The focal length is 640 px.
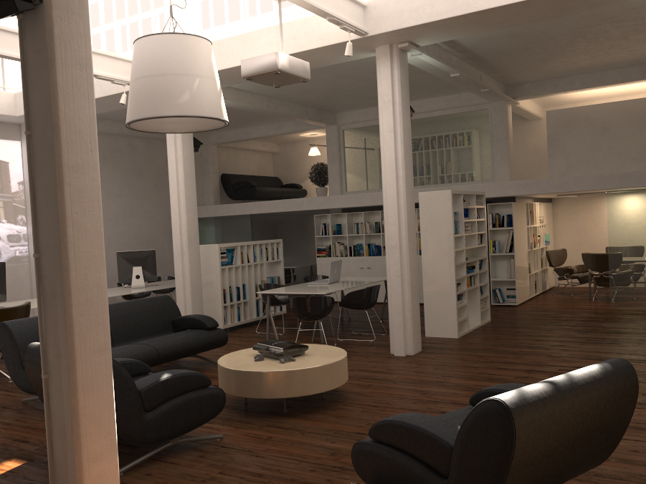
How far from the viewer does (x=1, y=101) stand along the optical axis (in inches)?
545

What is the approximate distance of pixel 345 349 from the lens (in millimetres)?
11109

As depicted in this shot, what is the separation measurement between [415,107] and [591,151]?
14.7ft

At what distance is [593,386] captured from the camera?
4098mm

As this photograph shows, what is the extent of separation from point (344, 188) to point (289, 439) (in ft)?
40.1

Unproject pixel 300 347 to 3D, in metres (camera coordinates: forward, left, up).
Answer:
(7.86, 0.28, -1.31)

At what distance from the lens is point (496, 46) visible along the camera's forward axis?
11899mm

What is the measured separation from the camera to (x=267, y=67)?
7.43 m

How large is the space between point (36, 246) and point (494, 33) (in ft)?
28.8

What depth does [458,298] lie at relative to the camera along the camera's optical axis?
11.9 m

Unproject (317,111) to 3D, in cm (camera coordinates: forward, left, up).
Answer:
(1716, 14, 352)

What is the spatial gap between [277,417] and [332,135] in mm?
11982

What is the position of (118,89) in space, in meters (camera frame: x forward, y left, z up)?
(12.40, 3.99, 2.99)

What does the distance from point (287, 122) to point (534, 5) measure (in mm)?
10981

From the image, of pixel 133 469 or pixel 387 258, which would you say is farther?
pixel 387 258

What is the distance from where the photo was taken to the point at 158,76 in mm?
8037

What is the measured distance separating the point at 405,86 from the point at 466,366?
4.54 m

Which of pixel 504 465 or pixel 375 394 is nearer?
pixel 504 465

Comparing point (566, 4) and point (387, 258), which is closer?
point (566, 4)

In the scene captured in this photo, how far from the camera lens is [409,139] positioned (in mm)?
10390

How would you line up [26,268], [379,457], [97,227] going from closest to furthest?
[379,457] → [97,227] → [26,268]

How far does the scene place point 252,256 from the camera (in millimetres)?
14361

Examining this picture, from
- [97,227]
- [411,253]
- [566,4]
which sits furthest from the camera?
[411,253]
